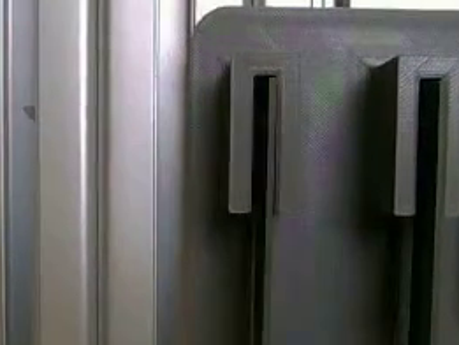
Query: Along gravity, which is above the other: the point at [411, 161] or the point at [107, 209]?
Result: point at [411, 161]
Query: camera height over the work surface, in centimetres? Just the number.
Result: 18.1
